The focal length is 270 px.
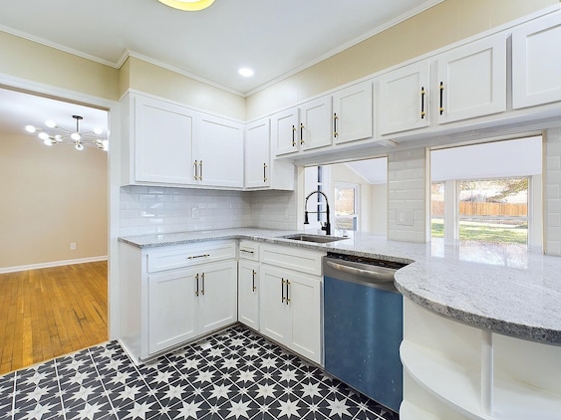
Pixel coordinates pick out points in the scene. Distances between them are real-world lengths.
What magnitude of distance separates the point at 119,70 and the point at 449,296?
3.10 m

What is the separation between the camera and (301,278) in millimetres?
2096

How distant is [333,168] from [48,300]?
4351 mm

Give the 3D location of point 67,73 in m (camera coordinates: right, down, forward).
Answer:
(-1.79, -1.15, 2.31)

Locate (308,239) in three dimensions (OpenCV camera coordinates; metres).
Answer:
(0.28, 0.29, 2.67)

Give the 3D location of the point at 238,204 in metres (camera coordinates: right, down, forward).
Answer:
(-0.52, -0.07, 3.42)

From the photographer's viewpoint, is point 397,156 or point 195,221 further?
point 195,221

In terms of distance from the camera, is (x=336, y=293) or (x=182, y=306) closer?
(x=336, y=293)

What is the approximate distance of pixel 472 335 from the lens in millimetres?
876

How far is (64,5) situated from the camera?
1806 mm

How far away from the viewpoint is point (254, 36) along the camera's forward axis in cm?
210

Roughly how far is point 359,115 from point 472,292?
5.00 feet

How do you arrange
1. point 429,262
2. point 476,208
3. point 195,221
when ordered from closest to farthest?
point 429,262, point 195,221, point 476,208

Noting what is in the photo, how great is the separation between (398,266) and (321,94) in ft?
5.19

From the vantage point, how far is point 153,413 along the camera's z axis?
1.64m

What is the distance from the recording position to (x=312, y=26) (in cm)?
199

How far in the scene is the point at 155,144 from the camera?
2437 millimetres

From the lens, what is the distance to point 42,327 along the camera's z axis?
9.07 feet

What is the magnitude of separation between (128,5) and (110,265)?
2074 millimetres

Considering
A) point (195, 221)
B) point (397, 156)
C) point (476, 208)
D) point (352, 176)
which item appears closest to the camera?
point (397, 156)

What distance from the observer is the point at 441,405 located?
38.8 inches

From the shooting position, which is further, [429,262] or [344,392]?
[344,392]

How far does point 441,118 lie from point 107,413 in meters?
2.68
